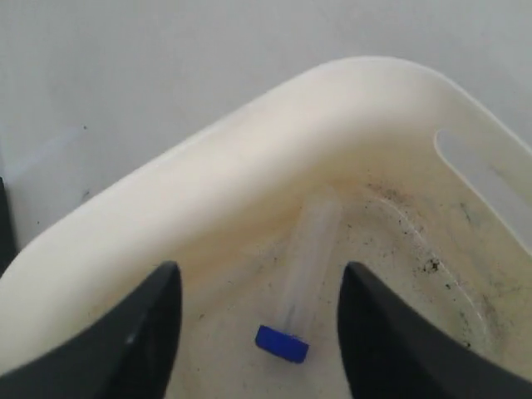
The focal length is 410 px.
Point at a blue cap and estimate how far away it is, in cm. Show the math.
Position in the image: (283, 344)
Endpoints: (256, 334), (306, 354)
Size in the image = √((306 − 256)² + (354 − 334)²) = 54 px
Actual size ≈ 3.7 cm
Depth = focal length × actual size / size in the image = 410 × 3.7 / 54 = 28.1 cm
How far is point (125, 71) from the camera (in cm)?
44.1
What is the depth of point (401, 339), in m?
0.078
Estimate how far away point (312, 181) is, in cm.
28.2
